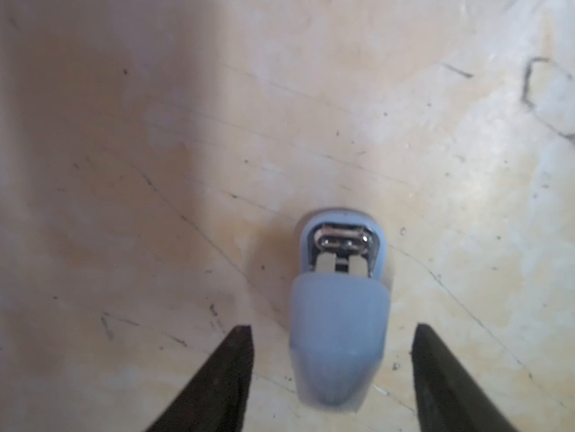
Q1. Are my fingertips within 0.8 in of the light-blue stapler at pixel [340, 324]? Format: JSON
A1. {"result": false}

